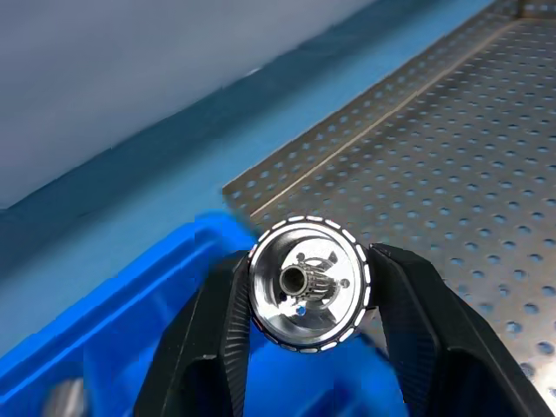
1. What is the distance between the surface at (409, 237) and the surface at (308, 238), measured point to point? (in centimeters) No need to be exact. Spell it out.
sixteen centimetres
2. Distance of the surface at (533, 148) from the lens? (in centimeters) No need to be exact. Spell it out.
twenty-six centimetres
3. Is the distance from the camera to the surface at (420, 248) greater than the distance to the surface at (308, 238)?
yep
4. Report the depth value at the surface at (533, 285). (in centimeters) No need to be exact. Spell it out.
twenty centimetres
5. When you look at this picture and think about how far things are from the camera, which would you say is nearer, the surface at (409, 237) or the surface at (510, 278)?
the surface at (510, 278)
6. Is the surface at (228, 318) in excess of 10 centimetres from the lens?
nope
